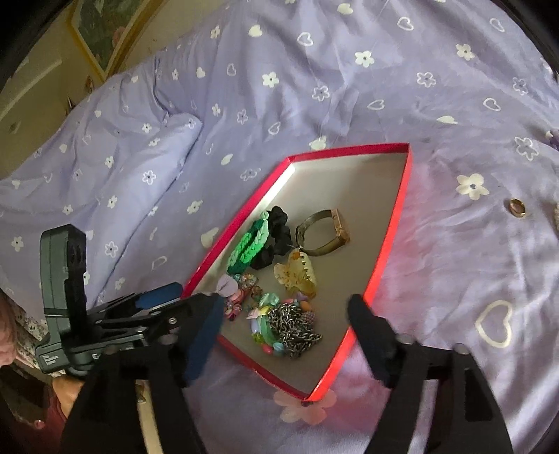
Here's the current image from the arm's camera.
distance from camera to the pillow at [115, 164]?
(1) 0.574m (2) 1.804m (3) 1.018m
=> 1
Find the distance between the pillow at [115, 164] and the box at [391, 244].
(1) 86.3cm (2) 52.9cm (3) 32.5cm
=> 1
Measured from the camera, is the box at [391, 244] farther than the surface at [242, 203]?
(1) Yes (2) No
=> 2
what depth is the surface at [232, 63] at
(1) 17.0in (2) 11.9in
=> 1
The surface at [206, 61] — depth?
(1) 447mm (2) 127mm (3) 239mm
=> 1
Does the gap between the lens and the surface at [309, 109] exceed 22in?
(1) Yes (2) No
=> 2
